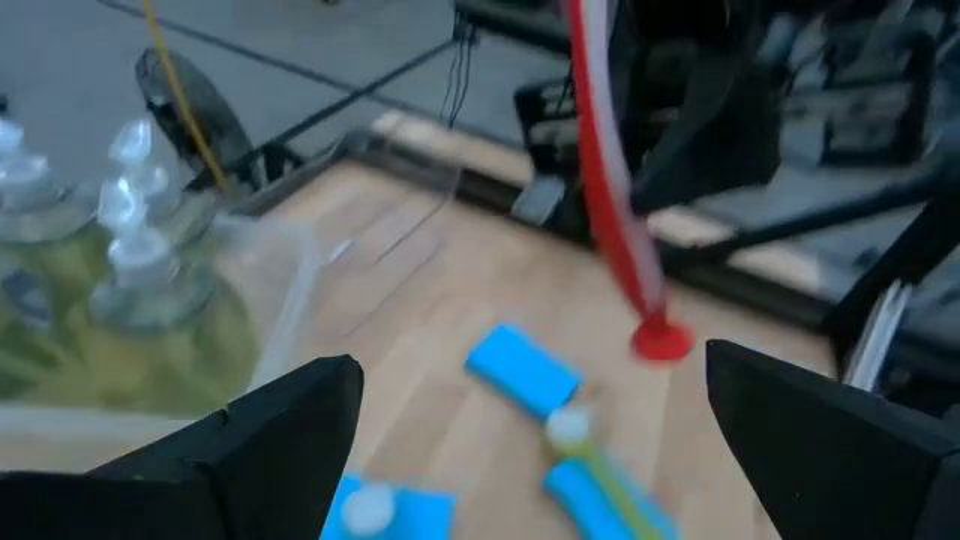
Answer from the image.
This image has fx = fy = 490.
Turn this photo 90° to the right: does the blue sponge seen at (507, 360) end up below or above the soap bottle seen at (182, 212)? below
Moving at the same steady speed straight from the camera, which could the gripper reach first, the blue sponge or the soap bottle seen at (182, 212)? the soap bottle
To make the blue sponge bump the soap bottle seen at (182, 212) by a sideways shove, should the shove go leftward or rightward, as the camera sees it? leftward
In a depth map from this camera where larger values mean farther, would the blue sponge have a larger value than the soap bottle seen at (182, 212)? yes
